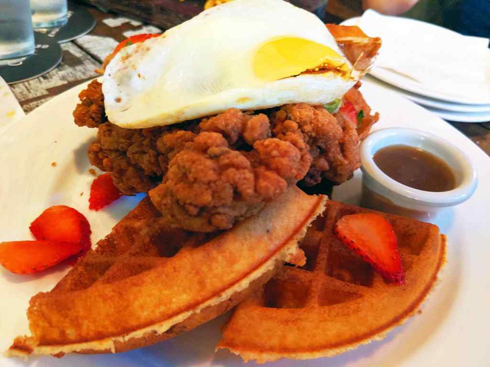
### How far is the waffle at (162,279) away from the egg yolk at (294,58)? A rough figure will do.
About 112 mm apart.

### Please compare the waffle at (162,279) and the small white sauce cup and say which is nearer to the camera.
The nearer one is the waffle.

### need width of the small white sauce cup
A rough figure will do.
It's about 59 mm across.

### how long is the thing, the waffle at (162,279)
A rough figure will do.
About 132 mm, I think.

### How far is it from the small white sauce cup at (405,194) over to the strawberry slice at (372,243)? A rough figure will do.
About 41 mm apart.

